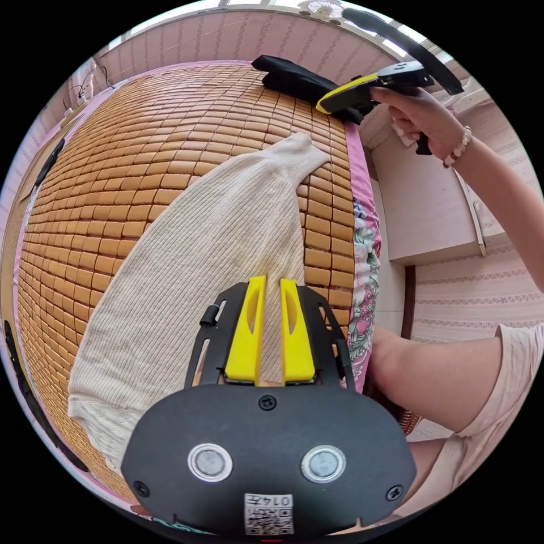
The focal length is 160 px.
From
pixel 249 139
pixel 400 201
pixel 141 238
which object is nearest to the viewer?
pixel 141 238

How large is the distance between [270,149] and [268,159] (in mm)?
29

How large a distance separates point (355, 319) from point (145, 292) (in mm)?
305

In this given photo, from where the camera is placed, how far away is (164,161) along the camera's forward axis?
0.583 ft

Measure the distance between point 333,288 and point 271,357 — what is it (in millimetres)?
131

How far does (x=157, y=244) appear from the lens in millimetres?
162

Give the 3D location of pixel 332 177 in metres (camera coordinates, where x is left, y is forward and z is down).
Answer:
(-0.106, 0.248, -0.182)

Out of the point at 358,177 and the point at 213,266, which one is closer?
the point at 213,266

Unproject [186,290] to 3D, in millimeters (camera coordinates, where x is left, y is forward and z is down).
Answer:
(102, 166, 16)

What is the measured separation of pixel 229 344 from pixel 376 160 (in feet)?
6.688

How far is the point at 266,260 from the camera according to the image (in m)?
0.193

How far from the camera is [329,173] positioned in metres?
0.246

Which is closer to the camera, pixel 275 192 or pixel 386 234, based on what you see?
pixel 275 192

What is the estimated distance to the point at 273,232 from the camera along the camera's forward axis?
7.87 inches

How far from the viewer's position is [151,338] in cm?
14.7

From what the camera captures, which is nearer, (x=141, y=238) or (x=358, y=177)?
(x=141, y=238)

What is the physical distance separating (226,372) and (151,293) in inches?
6.22

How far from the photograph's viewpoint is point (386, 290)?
1.092 metres

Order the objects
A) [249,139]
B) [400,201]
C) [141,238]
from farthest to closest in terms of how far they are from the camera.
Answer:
[400,201] → [249,139] → [141,238]

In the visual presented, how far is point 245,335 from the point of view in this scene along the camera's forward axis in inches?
3.04

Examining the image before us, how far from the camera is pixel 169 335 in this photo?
15.4 centimetres

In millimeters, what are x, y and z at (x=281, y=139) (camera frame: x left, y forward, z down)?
(-12, 230, -254)

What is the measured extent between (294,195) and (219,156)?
0.449ft
